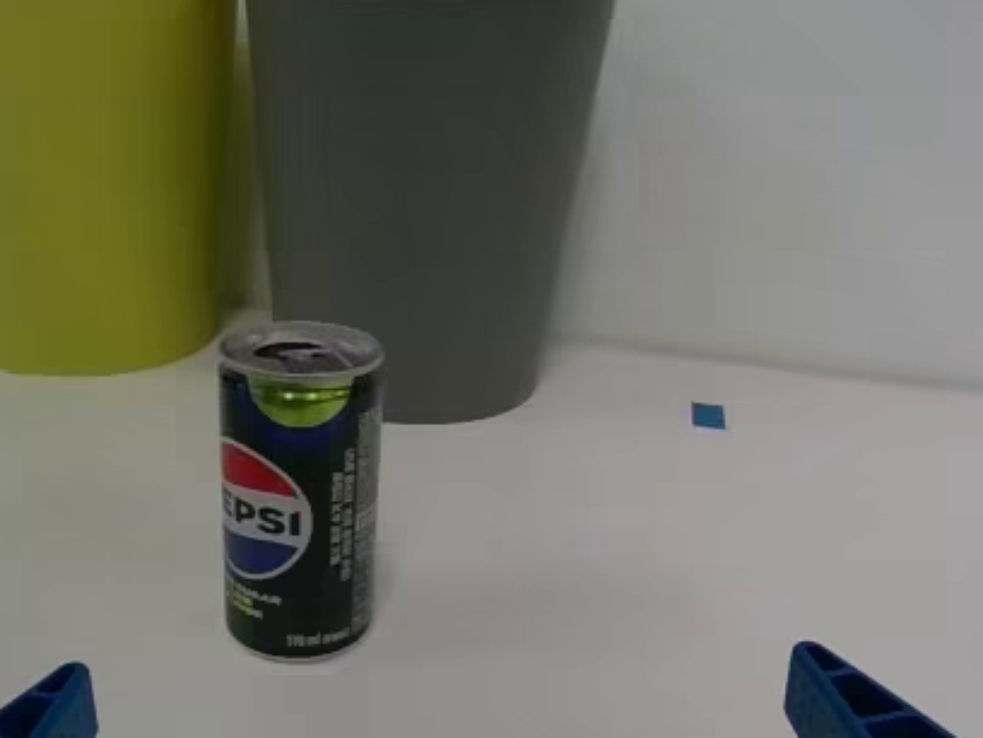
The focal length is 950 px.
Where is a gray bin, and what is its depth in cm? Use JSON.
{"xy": [427, 167], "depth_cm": 45.0}
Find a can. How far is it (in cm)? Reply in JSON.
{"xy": [299, 430], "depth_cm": 28.4}
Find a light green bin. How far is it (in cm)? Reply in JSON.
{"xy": [66, 150], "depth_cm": 49.2}
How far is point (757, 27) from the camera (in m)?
0.57
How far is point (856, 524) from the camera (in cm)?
43.6
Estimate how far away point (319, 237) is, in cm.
47.9
